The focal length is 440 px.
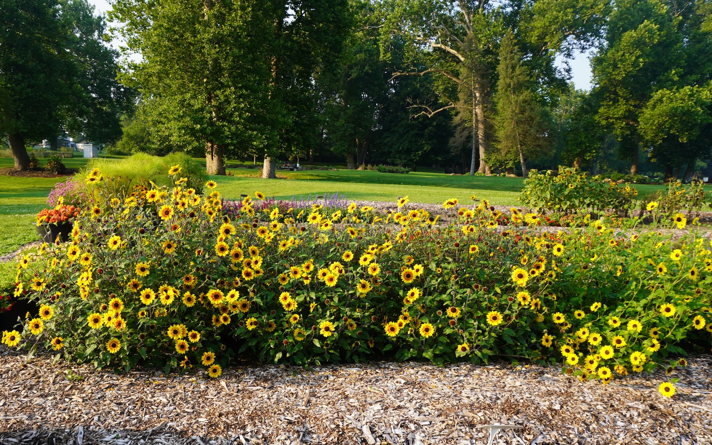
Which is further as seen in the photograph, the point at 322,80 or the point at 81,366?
the point at 322,80

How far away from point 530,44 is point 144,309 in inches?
1303

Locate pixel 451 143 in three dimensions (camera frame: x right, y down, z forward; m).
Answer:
(7.14, -5.92, 32.81)

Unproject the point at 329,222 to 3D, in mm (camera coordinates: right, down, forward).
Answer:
(-192, 3, 3238)

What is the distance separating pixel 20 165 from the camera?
2138 centimetres

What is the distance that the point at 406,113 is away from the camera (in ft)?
126

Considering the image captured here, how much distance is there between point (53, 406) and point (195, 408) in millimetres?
716

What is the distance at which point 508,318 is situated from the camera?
9.45 ft

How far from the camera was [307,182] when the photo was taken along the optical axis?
16.9 metres

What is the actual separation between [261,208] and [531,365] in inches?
123

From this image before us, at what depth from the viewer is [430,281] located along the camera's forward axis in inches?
117

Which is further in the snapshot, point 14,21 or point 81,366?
point 14,21

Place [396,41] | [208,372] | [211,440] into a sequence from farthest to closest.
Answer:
[396,41]
[208,372]
[211,440]

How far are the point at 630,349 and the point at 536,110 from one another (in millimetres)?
28599

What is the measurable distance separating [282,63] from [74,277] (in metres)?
18.6

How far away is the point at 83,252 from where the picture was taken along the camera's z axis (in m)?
2.86

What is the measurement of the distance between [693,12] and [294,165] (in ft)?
108

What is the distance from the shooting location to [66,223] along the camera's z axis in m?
5.71

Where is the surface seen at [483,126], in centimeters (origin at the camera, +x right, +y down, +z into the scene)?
(905, -681, 3125)

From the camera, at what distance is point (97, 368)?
2598 millimetres

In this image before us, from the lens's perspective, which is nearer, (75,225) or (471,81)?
(75,225)

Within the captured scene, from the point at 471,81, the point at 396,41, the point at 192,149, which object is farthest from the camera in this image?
the point at 396,41

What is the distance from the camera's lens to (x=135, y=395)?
235 centimetres
